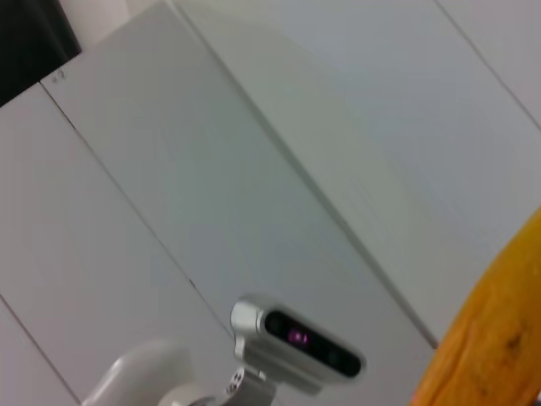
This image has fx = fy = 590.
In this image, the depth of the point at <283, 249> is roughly 1.29 meters.
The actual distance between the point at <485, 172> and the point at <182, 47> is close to 0.81 meters.
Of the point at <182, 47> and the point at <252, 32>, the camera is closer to the point at <252, 32>.
